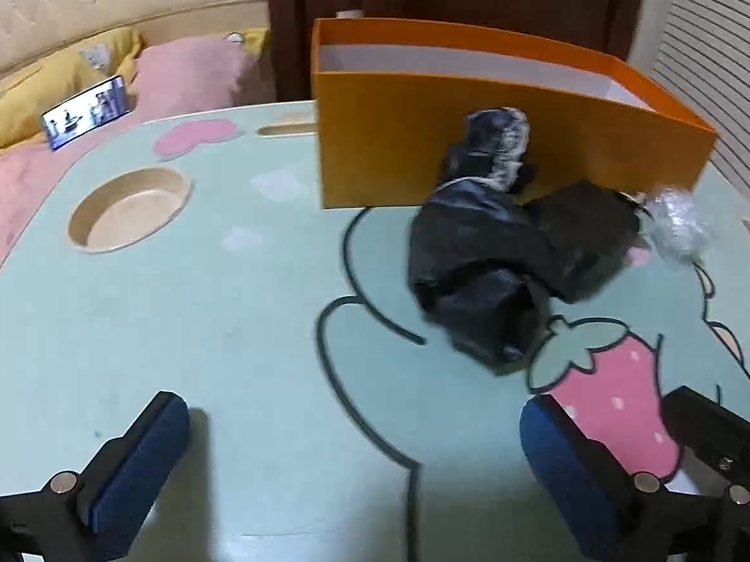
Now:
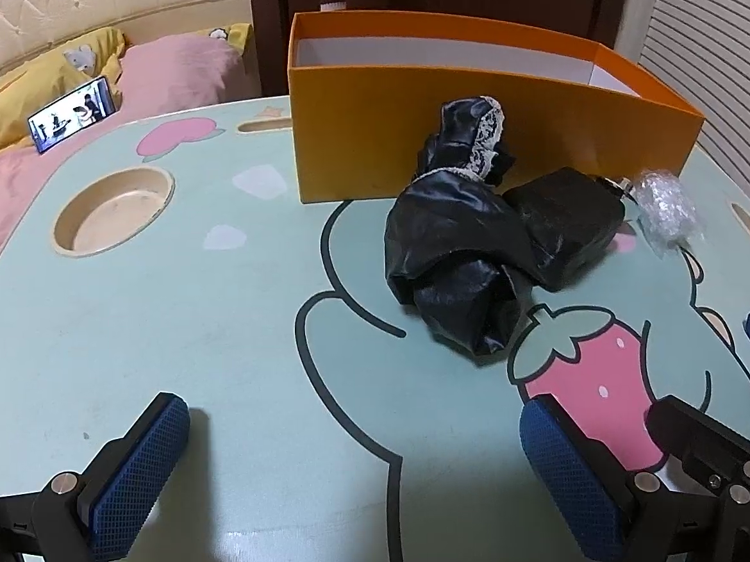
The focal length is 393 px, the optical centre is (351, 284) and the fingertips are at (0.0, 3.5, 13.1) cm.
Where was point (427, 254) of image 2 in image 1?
[450, 262]
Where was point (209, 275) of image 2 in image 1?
[227, 275]
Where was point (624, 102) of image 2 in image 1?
[640, 117]
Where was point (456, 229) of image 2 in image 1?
[479, 238]
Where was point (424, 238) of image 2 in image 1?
[447, 246]
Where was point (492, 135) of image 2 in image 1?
[517, 146]
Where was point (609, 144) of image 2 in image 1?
[626, 158]
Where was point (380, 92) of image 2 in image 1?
[404, 100]
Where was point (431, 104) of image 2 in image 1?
[455, 114]
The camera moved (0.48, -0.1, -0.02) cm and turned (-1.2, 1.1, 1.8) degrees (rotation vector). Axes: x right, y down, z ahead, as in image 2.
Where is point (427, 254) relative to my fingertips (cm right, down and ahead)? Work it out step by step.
In image 1: (450, 262)
Lens distortion: too large to triangulate
Depth ~ 11.1 cm
Right of the camera = (x - centre x) * depth / focal length = (427 - 351) * 11.1 / 393 = 2.1 cm
Down from the camera = (y - centre y) * depth / focal length = (254 - 284) * 11.1 / 393 = -0.8 cm
Offset = (right, down, depth) - fingertips = (2.1, -0.8, 11.1) - (0.0, 3.5, 13.1) = (2.1, -4.3, -2.0) cm
Between the fingers? no
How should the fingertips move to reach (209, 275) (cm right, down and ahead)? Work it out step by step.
In image 1: (227, 275)
Lens distortion: small
With the camera's turn undone = (227, 275) rotated by (1.2, -1.1, -1.8) degrees = (218, 271)
Shift in x = 218 - 209 = 9 px, too small to triangulate
Depth ~ 15.2 cm
Right of the camera ~ -5.8 cm
Down from the camera ~ -0.4 cm
Offset = (right, down, depth) - fingertips = (-5.8, -0.4, 15.2) - (0.0, 3.5, 13.1) = (-5.8, -3.9, 2.1) cm
Between the fingers? no
